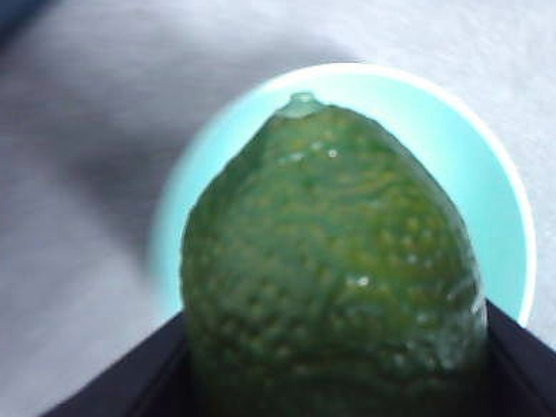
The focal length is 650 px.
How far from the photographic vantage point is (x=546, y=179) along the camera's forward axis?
277 millimetres

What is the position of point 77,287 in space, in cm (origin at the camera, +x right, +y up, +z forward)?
(-7.1, -2.8, 24.5)

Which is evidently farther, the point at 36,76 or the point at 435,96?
the point at 36,76

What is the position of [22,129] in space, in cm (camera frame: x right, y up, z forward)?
(-9.3, 2.9, 24.7)

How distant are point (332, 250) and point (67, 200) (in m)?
0.176

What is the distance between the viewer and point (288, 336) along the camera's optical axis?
9.3 cm

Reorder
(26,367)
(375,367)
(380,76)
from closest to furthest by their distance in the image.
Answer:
(375,367) < (380,76) < (26,367)

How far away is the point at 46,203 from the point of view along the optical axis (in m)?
0.246

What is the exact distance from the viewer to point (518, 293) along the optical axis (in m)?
0.212

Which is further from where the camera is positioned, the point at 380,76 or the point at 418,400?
the point at 380,76

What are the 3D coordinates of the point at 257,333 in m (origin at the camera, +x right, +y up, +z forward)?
(-0.003, -0.018, 0.095)

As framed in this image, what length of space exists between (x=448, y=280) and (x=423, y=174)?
1.9cm

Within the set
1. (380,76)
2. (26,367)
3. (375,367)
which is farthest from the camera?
(26,367)

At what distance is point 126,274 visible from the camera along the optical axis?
24.8 centimetres

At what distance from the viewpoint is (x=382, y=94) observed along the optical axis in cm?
22.2

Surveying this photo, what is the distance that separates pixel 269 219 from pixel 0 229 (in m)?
0.175

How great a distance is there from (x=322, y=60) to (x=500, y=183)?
3.65 inches

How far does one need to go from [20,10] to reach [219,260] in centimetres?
18.9

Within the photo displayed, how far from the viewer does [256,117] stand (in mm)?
215

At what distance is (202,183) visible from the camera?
0.704 ft

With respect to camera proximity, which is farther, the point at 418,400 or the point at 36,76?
the point at 36,76

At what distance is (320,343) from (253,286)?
13 mm

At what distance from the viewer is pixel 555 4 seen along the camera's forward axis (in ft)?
0.938
